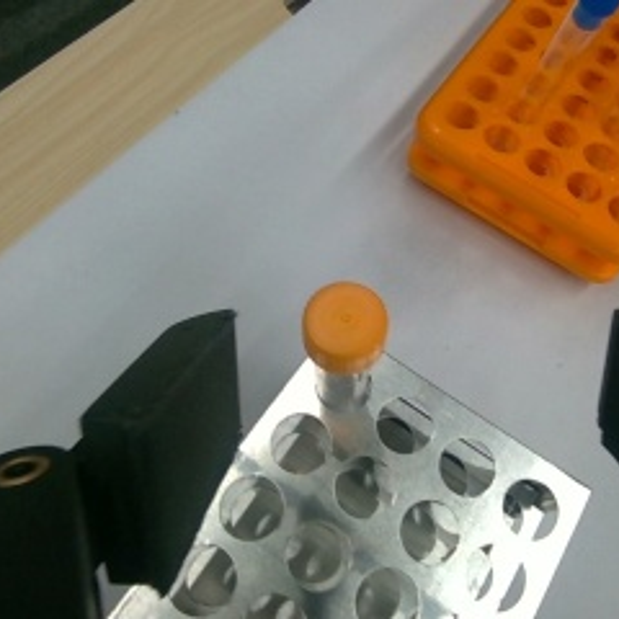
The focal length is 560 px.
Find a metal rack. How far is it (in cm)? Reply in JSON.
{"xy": [393, 514], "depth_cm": 16.9}
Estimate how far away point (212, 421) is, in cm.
8.7
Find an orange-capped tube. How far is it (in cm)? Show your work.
Pixel: (344, 346)
Opposite edges: (308, 345), (383, 345)
Span in pixels = 383 - 308 = 75 px
Real span: about 1.8 cm
Distance = focal length * real span / span in pixels = 560 * 1.8 / 75 = 13.4 cm
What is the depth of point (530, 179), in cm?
25.7
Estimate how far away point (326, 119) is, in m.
0.32
